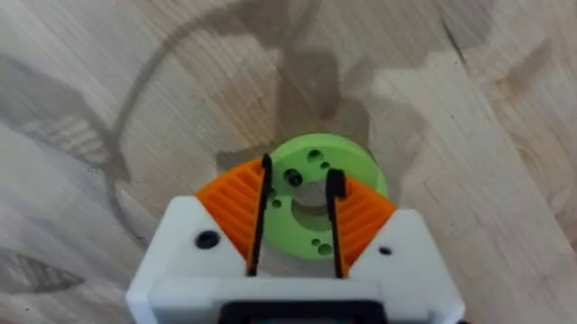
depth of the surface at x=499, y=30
19.4 centimetres.
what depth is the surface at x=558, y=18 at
19.2 centimetres.
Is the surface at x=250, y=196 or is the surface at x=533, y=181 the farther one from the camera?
The surface at x=533, y=181.
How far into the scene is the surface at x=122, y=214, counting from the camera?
23.4 centimetres.
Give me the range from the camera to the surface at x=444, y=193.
23.3 centimetres.
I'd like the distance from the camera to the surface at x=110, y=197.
22.9 centimetres.
